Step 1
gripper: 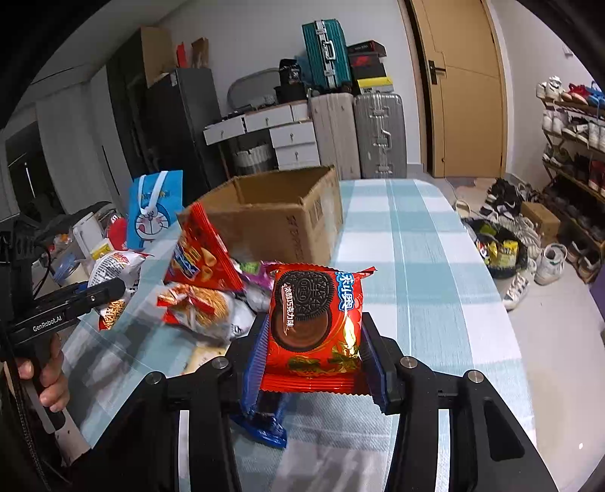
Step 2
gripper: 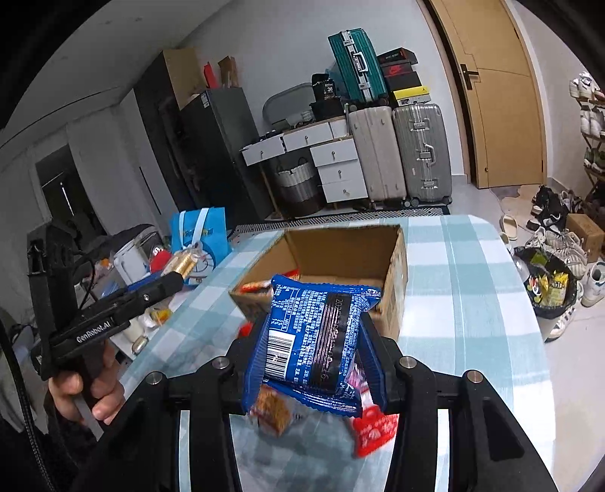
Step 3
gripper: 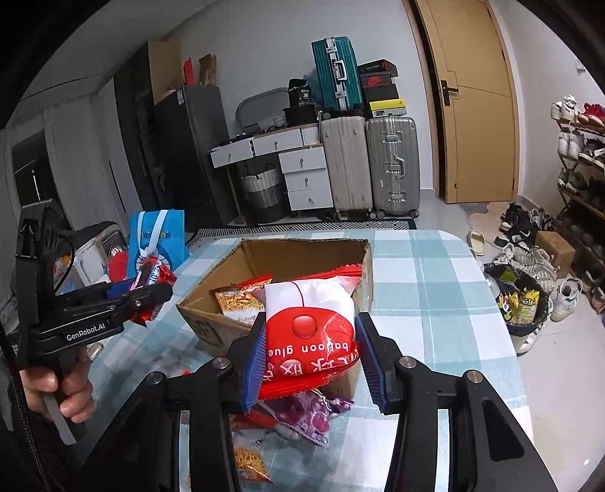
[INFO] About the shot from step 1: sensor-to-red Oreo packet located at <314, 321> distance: 108 millimeters
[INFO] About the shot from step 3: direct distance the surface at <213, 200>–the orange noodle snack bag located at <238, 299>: 1972 millimeters
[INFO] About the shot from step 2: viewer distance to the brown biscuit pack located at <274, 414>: 161 millimeters
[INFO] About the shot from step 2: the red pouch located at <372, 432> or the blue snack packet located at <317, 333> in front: The blue snack packet
